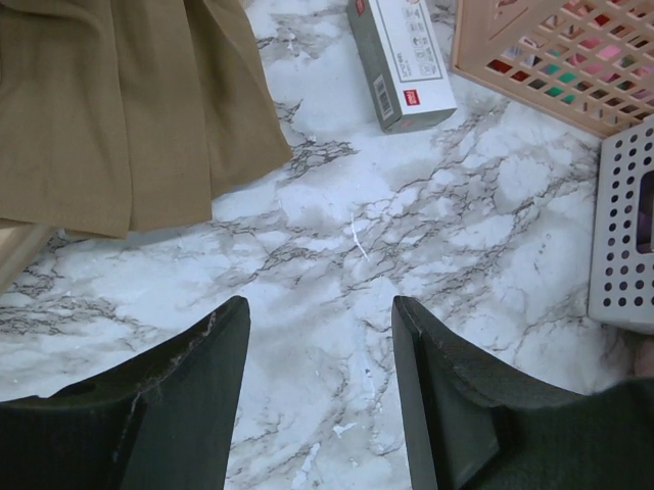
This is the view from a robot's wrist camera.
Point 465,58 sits 38.6 centimetres from the camera.
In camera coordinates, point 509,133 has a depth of 41.4 centimetres.
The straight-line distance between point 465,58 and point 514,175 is 11.5 centimetres.
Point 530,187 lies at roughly 41.4 centimetres from the camera.
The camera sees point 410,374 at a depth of 11.3 centimetres.
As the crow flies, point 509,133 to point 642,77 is 11.4 centimetres.
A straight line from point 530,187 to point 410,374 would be 35.8 centimetres long.
